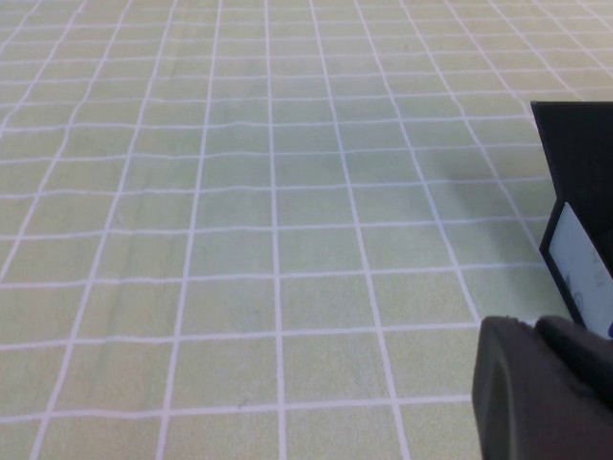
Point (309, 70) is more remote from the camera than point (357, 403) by 256 mm.
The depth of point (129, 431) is 242 mm.
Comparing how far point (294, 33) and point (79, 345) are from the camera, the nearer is point (79, 345).
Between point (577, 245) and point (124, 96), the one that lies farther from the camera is point (124, 96).
